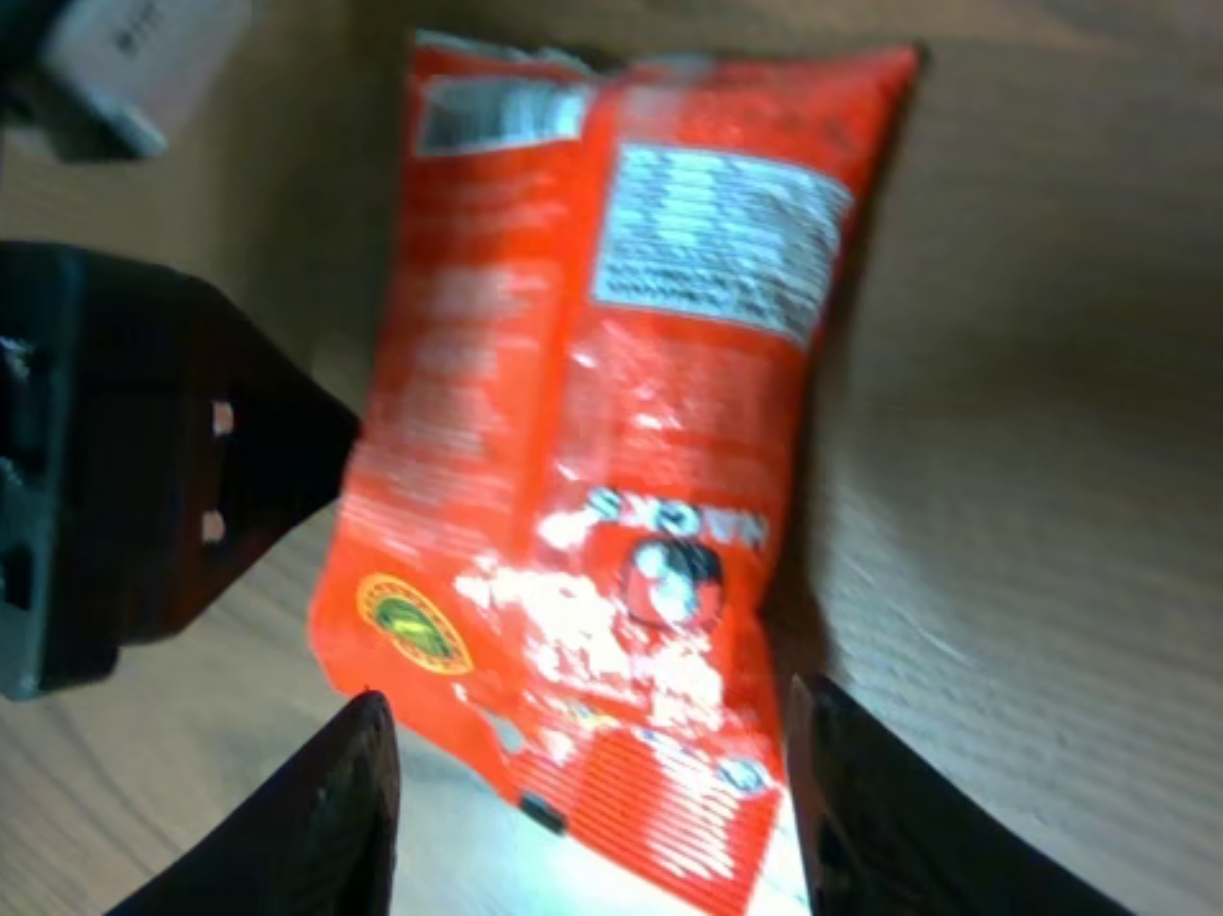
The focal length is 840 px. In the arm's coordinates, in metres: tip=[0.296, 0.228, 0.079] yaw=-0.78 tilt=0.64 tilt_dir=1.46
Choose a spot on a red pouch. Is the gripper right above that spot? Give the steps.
Red pouch: pixel (634, 198)
Going straight down, the gripper lands at: (700, 672)
Gap right in the image: about -0.012 m
Gap up in the image: about 0.084 m
Image right, in the arm's axes = (cos(yaw), sin(yaw)) = (cos(-0.78), sin(-0.78)) = (0.711, -0.703)
Image up, in the arm's axes = (-sin(yaw), cos(yaw)) = (0.703, 0.711)
Move = gap right * image right + gap up * image up = -0.012 * (0.711, -0.703) + 0.084 * (0.703, 0.711) = (0.051, 0.068) m
Target = tip + move = (0.296, 0.228) + (0.051, 0.068) = (0.347, 0.296) m
Length of the move = sqrt(0.051^2 + 0.068^2) = 0.085 m
Lined up (within 0.02 m)? 0.085 >= 0.02, so no
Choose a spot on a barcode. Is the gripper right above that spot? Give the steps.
Barcode: pixel (490, 116)
Going straight down, the gripper lands at: (700, 672)
Gap right in the image: about -0.046 m
Gap up in the image: about 0.109 m
Image right, in the arm's axes = (cos(yaw), sin(yaw)) = (cos(-0.78), sin(-0.78)) = (0.711, -0.703)
Image up, in the arm's axes = (-sin(yaw), cos(yaw)) = (0.703, 0.711)
Move = gap right * image right + gap up * image up = -0.046 * (0.711, -0.703) + 0.109 * (0.703, 0.711) = (0.044, 0.110) m
Target = tip + move = (0.296, 0.228) + (0.044, 0.110) = (0.340, 0.338) m
Length of the move = sqrt(0.044^2 + 0.110^2) = 0.118 m
Lined up (within 0.02 m)? 0.118 >= 0.02, so no
